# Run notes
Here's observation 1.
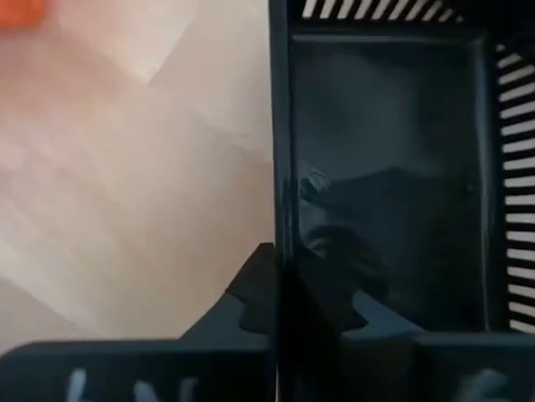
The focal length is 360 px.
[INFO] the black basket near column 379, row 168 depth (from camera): 5.8 in
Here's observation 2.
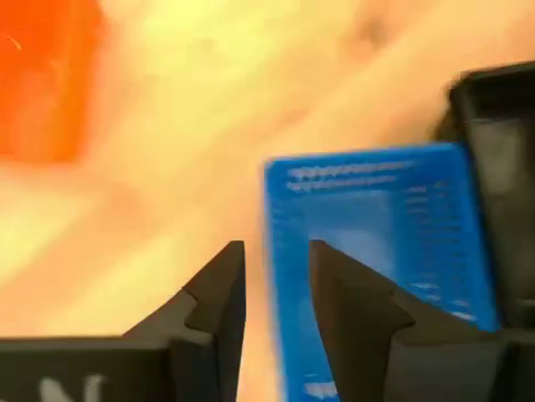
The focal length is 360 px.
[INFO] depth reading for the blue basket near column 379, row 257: 9.8 in
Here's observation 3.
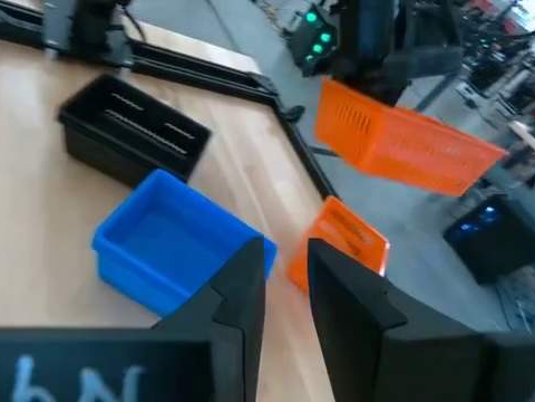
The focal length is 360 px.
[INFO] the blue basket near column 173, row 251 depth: 15.3 in
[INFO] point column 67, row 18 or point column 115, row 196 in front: point column 115, row 196
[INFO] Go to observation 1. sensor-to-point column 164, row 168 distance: 5.4 in
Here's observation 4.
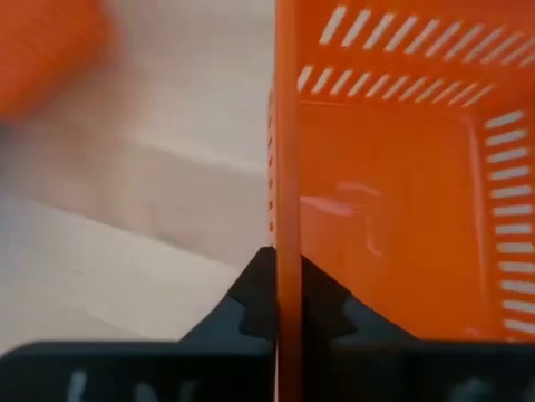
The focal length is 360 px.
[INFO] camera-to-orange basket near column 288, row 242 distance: 3.1 in
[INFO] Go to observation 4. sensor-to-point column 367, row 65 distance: 6.7 in
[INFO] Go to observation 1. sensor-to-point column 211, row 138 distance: 5.5 in
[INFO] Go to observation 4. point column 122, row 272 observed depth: 6.9 in
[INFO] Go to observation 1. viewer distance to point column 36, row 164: 5.2 in
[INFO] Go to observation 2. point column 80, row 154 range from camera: 10.1 in
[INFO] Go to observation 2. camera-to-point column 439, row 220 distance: 9.2 in
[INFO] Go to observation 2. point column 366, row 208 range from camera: 10.0 in
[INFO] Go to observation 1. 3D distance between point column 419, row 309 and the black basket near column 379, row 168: 2.3 in
